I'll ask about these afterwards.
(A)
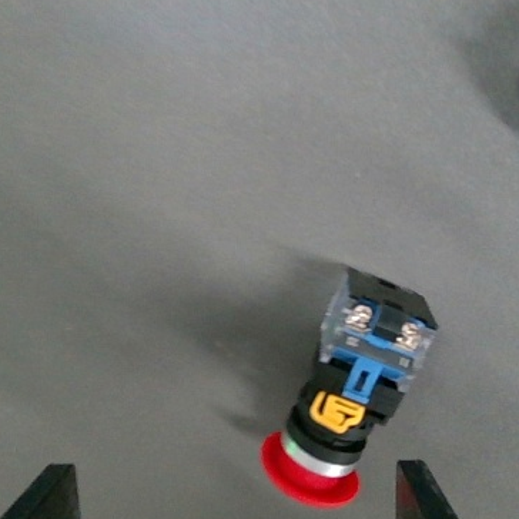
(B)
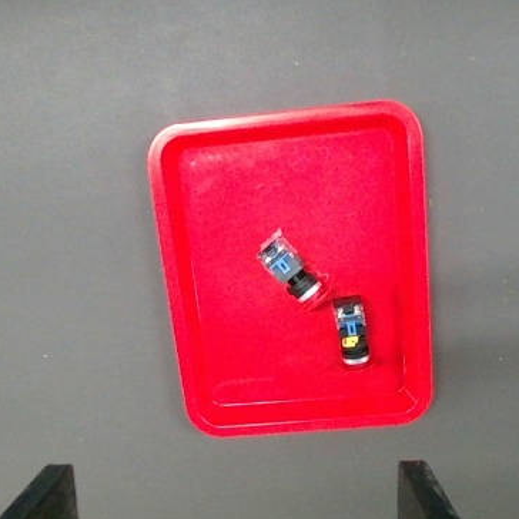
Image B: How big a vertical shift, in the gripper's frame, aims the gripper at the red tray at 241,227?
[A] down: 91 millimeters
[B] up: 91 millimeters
B

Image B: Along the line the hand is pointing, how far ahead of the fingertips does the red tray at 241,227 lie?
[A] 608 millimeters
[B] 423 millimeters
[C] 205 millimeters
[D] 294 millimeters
B

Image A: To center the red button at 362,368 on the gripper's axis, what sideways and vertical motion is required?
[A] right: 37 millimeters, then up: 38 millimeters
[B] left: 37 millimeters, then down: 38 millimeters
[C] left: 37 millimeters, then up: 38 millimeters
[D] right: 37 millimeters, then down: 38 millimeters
A

